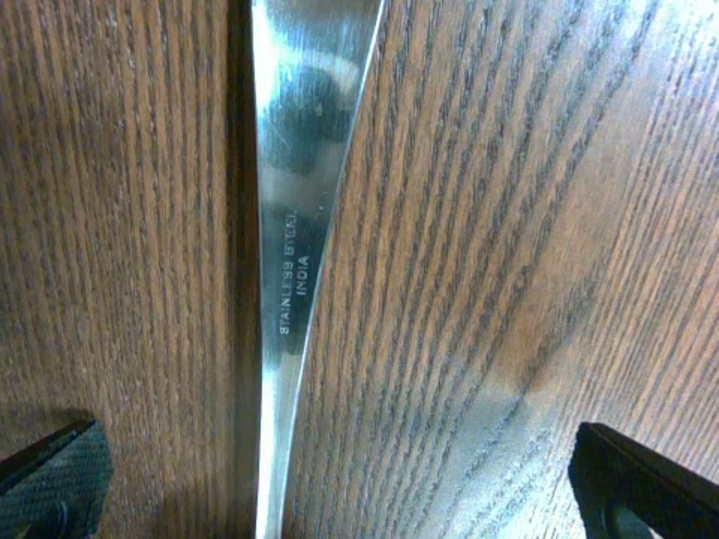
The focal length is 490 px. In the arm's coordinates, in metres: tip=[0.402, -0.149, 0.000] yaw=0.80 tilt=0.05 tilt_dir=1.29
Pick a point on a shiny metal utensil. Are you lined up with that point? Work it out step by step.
Shiny metal utensil: at (313, 35)
Spot straight below the gripper: (331, 417)
Gap right in the picture ~ -0.002 m
Gap up in the picture ~ 0.073 m
Picture right, in the arm's axes = (cos(yaw), sin(yaw)) = (cos(0.80), sin(0.80)) = (0.697, 0.717)
Picture up, in the arm's axes = (-sin(yaw), cos(yaw)) = (-0.717, 0.697)
Move = gap right * picture right + gap up * picture up = -0.002 * (0.697, 0.717) + 0.073 * (-0.717, 0.697) = (-0.054, 0.049) m
Target = tip + move = (0.402, -0.149) + (-0.054, 0.049) = (0.348, -0.100) m
Length of the move = sqrt((-0.054)**2 + 0.049**2) = 0.073 m
Lined up (within 0.02 m)? 0.073 >= 0.02, so no
